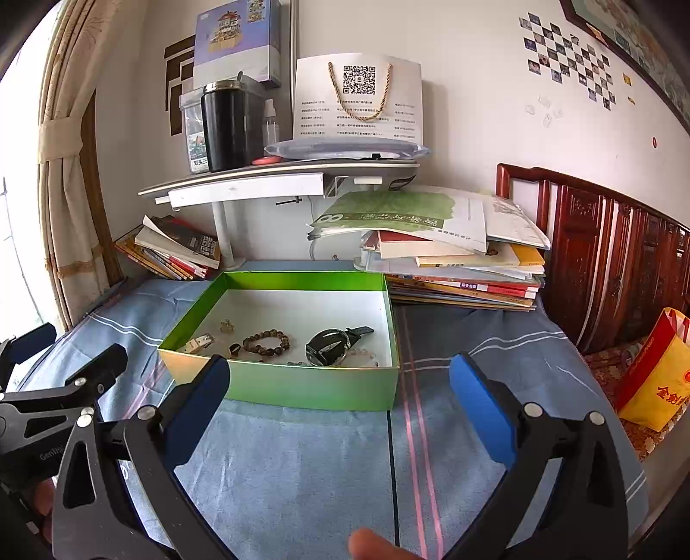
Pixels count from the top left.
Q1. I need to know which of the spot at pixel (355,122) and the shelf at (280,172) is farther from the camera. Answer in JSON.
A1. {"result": "spot at pixel (355,122)"}

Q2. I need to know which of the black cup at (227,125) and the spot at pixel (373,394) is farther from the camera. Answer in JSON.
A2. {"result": "black cup at (227,125)"}

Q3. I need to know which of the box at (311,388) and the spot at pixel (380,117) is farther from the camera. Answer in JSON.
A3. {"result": "spot at pixel (380,117)"}

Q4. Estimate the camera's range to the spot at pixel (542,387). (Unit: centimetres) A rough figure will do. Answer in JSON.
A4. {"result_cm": 26}

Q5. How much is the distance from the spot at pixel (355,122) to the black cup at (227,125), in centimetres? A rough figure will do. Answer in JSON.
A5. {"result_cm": 22}

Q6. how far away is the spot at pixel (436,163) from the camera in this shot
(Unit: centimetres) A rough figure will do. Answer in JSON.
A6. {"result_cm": 54}

